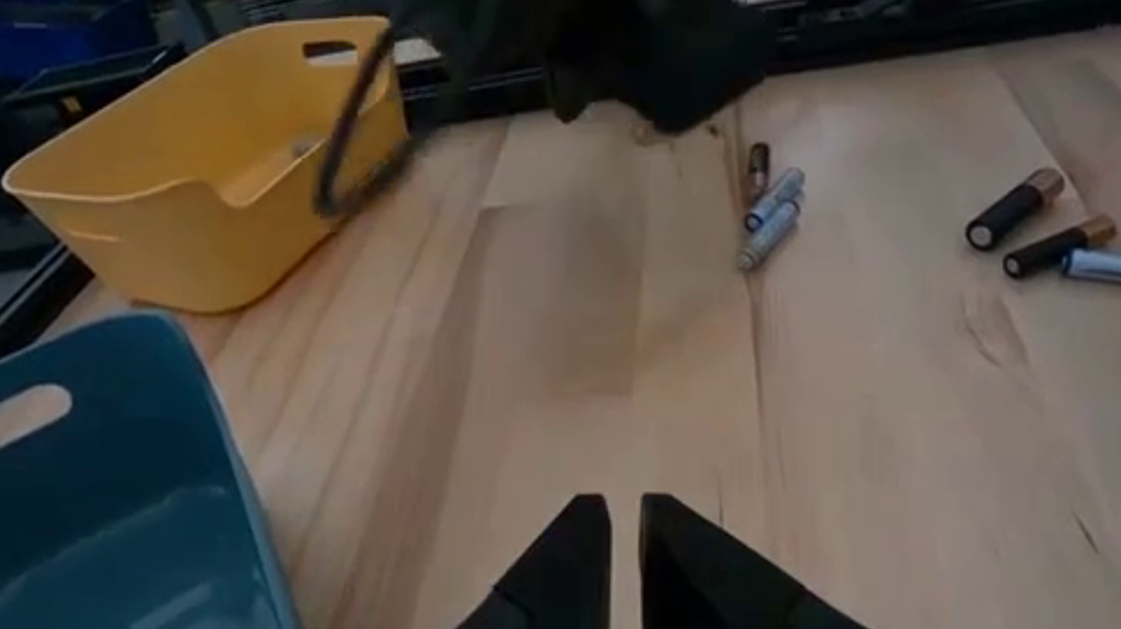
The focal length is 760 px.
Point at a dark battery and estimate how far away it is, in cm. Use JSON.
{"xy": [1036, 258], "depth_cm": 28.4}
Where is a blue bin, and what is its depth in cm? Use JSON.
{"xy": [24, 576], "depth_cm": 28.2}
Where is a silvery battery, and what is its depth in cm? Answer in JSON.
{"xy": [787, 184], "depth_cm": 35.9}
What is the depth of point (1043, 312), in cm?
27.3
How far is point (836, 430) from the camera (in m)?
0.255
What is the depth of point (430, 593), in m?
0.245
